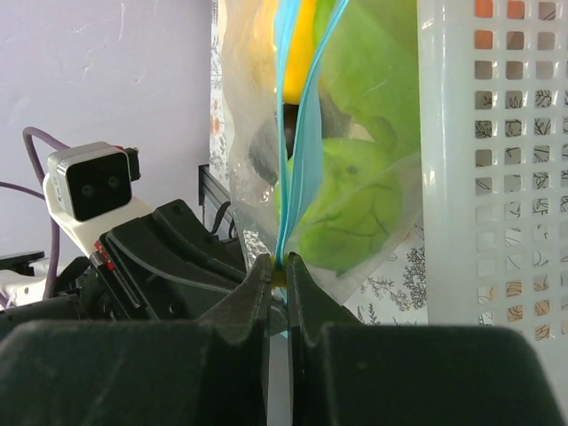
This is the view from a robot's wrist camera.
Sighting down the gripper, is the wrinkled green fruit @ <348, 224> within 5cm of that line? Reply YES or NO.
YES

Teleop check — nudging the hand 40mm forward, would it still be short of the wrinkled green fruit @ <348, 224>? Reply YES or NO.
NO

